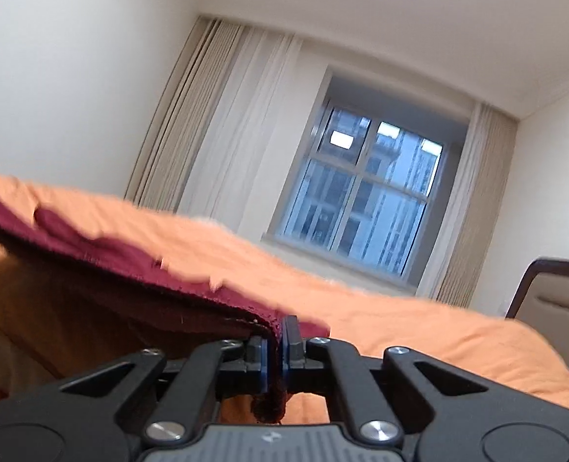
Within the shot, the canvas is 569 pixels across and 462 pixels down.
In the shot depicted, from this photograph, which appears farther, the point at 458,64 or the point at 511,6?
the point at 458,64

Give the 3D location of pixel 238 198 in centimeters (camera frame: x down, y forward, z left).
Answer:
(-29.1, 326.3, 41.1)

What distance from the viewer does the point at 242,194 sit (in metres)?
3.263

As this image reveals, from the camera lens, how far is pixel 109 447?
0.047m

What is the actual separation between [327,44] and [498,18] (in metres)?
1.775

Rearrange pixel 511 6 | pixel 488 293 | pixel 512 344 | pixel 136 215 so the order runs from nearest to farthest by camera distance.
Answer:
pixel 512 344
pixel 136 215
pixel 511 6
pixel 488 293

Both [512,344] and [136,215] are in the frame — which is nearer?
[512,344]

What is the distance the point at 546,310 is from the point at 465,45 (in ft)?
7.257

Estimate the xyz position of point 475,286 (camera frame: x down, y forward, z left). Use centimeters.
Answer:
(48.9, 292.1, -172.0)

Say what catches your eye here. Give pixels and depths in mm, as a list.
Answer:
- orange duvet (441, 339): 668 mm

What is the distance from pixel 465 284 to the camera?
9.617ft

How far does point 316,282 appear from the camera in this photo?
95.4 centimetres

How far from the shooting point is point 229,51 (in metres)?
3.334

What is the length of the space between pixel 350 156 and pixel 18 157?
329.9 cm

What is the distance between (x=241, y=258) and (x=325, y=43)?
3.165 metres

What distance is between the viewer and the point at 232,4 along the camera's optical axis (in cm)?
311.5

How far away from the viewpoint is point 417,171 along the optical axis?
156.19 inches

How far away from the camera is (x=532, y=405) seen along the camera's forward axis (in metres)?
0.055
